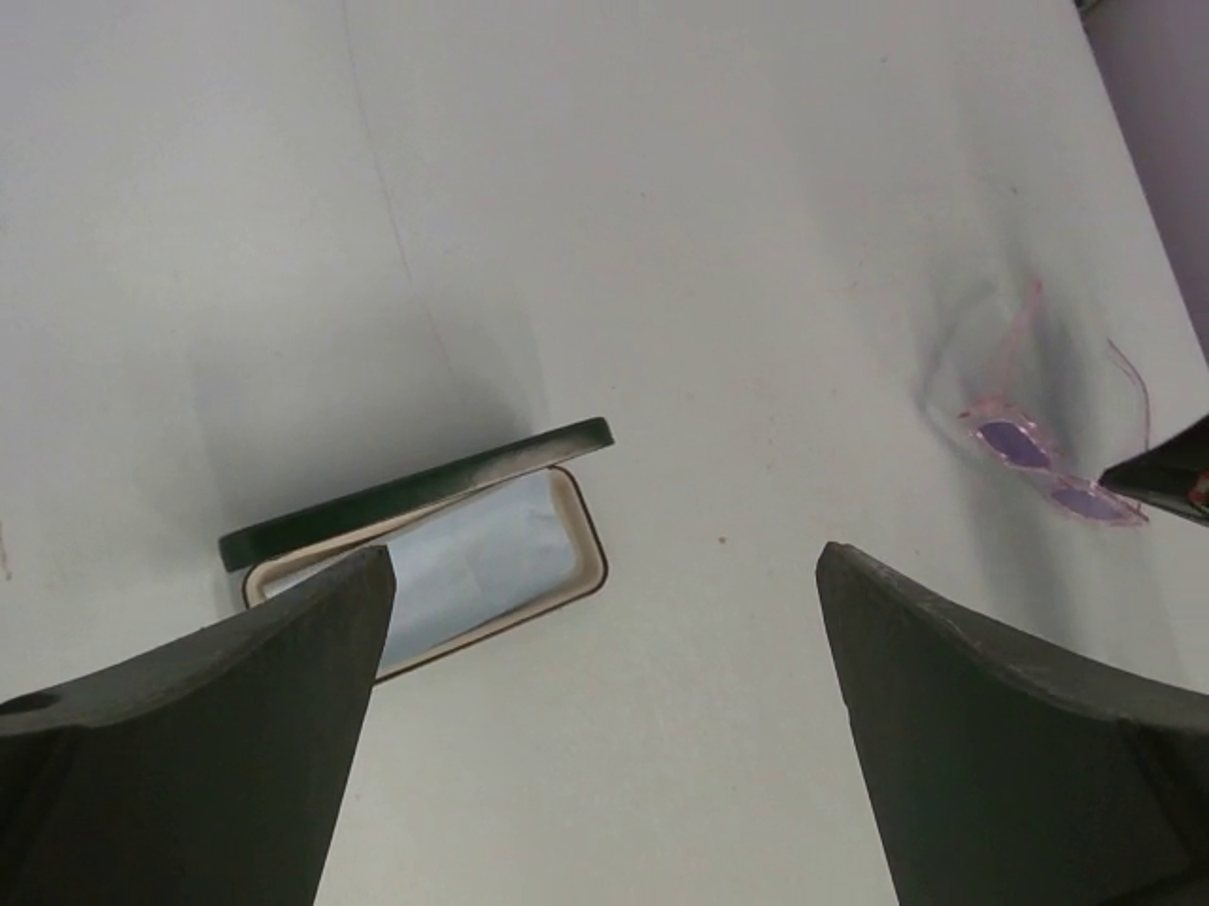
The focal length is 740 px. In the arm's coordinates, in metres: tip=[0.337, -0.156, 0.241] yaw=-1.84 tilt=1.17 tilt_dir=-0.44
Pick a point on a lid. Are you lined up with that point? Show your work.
Lid: pixel (316, 523)
Spot straight below the gripper: (438, 607)
Error right in the image ~ -0.057 m
Error up in the image ~ 0.024 m
Image right, in the arm's axes = (cos(yaw), sin(yaw)) = (cos(-1.84), sin(-1.84)) = (-0.266, -0.964)
Image up, in the arm's axes = (-sin(yaw), cos(yaw)) = (0.964, -0.266)
Move = error right * image right + error up * image up = -0.057 * (-0.266, -0.964) + 0.024 * (0.964, -0.266) = (0.038, 0.049) m
Target = tip + move = (0.337, -0.156) + (0.038, 0.049) = (0.375, -0.107) m
Length of the move = sqrt(0.038**2 + 0.049**2) = 0.062 m
Lined up (within 0.02 m)? 0.062 >= 0.02, so no
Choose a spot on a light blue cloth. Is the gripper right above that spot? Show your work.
Light blue cloth: pixel (493, 552)
Spot straight below the gripper: (438, 607)
Error right in the image ~ 0.026 m
Error up in the image ~ 0.027 m
Image right, in the arm's axes = (cos(yaw), sin(yaw)) = (cos(-1.84), sin(-1.84)) = (-0.266, -0.964)
Image up, in the arm's axes = (-sin(yaw), cos(yaw)) = (0.964, -0.266)
Move = error right * image right + error up * image up = 0.026 * (-0.266, -0.964) + 0.027 * (0.964, -0.266) = (0.019, -0.032) m
Target = tip + move = (0.337, -0.156) + (0.019, -0.032) = (0.356, -0.188) m
Length of the move = sqrt(0.019**2 + (-0.032)**2) = 0.037 m
Lined up (within 0.02 m)? 0.037 >= 0.02, so no
